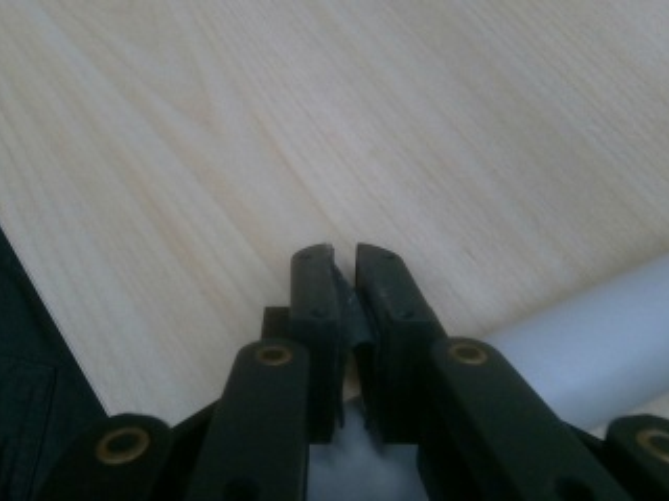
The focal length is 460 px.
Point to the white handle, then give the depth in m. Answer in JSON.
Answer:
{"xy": [630, 314], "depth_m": 0.108}

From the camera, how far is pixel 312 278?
87 mm

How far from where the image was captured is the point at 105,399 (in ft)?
0.37

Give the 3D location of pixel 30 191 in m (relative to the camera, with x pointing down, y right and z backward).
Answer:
(-0.017, -0.086, -0.121)

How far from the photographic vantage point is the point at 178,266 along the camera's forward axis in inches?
4.65

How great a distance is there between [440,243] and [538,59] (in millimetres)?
60

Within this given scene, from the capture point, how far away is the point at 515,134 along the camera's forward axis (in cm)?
12.6

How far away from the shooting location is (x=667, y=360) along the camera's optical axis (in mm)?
100

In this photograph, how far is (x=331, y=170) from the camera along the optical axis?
4.87 inches

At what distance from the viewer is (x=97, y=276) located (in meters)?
0.12

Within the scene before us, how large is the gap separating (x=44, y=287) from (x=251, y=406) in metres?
0.09

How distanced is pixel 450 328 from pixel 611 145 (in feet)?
0.22

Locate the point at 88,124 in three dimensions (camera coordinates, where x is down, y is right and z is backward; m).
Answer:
(-0.036, -0.071, -0.125)

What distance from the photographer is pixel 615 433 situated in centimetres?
6.1

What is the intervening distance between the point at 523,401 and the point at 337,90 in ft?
0.31
